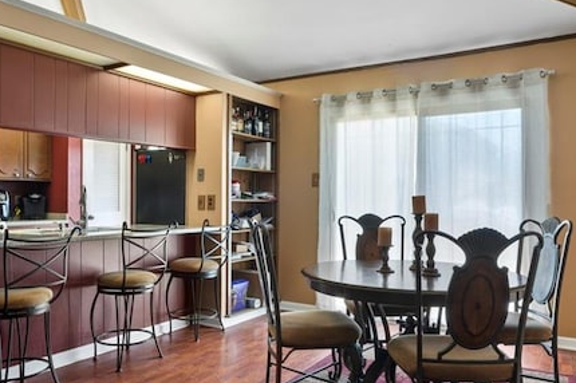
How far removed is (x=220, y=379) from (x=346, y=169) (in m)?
2.49

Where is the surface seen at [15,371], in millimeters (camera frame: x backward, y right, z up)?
(-2971, -1744, -1152)

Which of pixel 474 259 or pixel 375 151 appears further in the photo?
pixel 375 151

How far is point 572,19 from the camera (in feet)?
12.6

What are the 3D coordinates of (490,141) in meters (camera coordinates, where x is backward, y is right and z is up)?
(-4.14, 1.68, 0.42)

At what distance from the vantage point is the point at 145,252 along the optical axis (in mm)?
3903

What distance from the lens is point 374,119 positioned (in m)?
4.71

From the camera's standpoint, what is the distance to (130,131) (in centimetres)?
394

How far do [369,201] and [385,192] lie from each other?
0.18 meters

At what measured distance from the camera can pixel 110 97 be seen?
3.77 m

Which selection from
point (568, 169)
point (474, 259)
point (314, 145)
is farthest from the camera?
point (314, 145)

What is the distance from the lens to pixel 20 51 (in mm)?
3117

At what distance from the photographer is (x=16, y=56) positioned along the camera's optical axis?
10.2 feet

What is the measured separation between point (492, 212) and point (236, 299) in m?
2.48

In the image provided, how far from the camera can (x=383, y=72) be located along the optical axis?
4781 millimetres

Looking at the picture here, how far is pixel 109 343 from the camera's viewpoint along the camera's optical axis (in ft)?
11.9

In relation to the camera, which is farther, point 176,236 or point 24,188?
point 24,188

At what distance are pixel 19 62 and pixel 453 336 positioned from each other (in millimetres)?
3051

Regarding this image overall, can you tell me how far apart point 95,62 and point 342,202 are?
2590 millimetres

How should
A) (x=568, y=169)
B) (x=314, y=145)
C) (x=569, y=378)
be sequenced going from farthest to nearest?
(x=314, y=145)
(x=568, y=169)
(x=569, y=378)

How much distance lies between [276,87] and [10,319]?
3622 mm

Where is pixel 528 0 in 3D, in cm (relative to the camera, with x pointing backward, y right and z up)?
(-370, 176, 140)

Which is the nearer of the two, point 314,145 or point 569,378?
point 569,378
